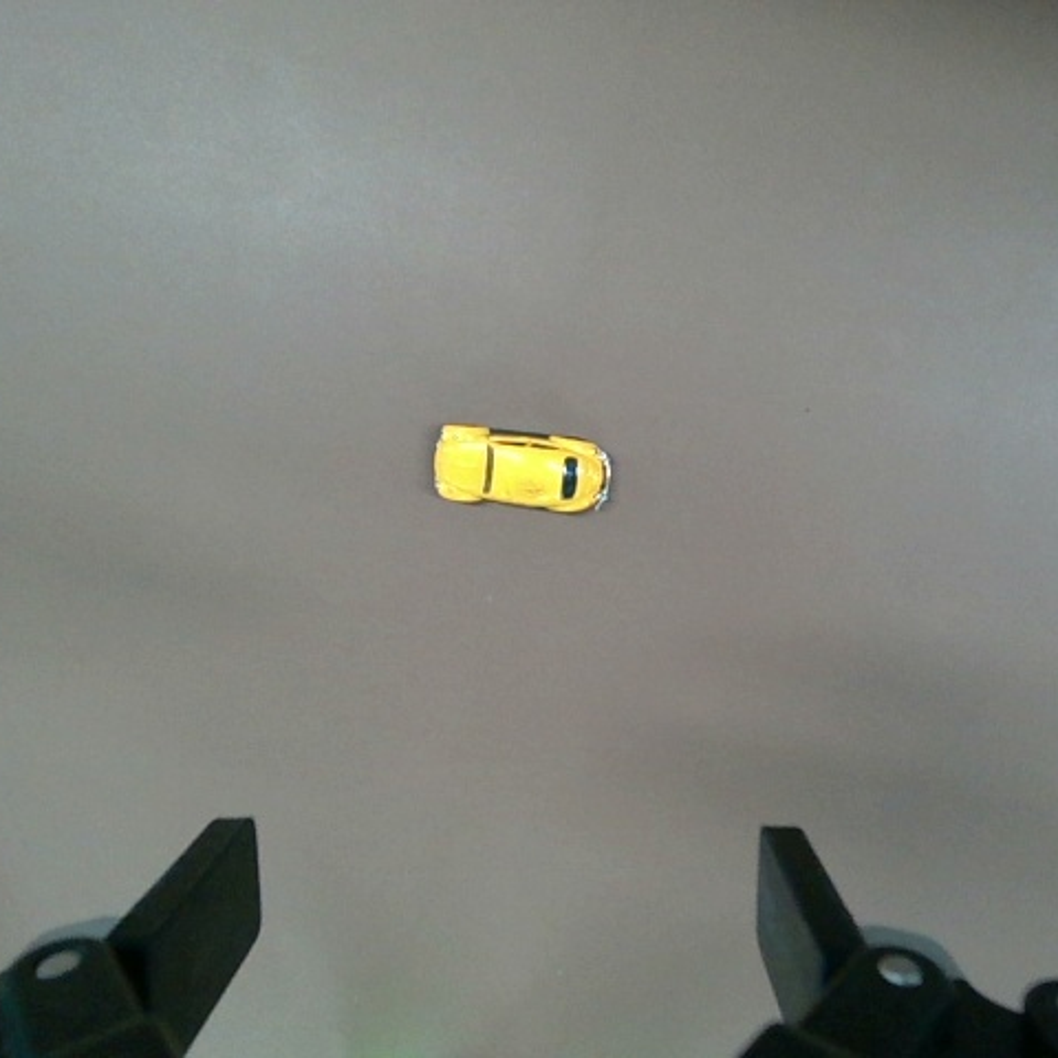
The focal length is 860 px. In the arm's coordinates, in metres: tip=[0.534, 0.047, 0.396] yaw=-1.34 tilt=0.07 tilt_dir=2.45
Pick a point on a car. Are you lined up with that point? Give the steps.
Car: pixel (549, 472)
Where the gripper would land: (582, 527)
Offset right in the picture: about -0.019 m
Offset up in the picture: about 0.039 m
Picture right, in the arm's axes = (cos(yaw), sin(yaw)) = (cos(-1.34), sin(-1.34)) = (0.229, -0.973)
Picture up, in the arm's axes = (-sin(yaw), cos(yaw)) = (0.973, 0.229)
Move = offset right * picture right + offset up * picture up = -0.019 * (0.229, -0.973) + 0.039 * (0.973, 0.229) = (0.034, 0.027) m
Goal = tip + move = (0.534, 0.047) + (0.034, 0.027) = (0.568, 0.074) m
Length of the move = sqrt(0.034^2 + 0.027^2) = 0.043 m
Lined up (within 0.02 m)? 0.043 >= 0.02, so no
